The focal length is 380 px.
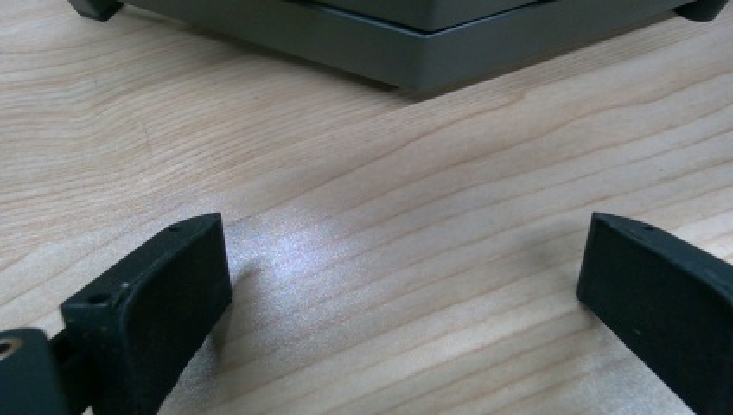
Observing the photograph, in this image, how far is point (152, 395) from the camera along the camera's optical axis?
6.5 centimetres

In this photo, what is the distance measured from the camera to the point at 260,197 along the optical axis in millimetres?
113

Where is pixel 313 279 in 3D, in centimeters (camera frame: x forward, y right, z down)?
(10.0, -1.4, 1.9)

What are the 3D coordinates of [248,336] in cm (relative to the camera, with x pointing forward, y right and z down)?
(9.3, -3.0, 3.2)

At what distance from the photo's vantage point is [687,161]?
11.8cm

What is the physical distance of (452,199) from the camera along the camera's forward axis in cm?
11.2

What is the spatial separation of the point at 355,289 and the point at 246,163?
0.05m

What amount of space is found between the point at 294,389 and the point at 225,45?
0.13 metres

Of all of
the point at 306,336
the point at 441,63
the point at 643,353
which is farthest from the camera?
the point at 441,63

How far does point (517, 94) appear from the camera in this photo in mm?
132

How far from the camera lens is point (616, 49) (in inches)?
5.64

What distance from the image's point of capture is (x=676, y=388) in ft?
0.20

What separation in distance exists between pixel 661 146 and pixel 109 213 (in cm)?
17.4

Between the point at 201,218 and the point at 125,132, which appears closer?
the point at 201,218

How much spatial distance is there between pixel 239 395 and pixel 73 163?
3.66 inches

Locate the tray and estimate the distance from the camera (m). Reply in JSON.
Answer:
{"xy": [415, 44], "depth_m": 0.108}

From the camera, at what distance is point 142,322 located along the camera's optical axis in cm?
6.1
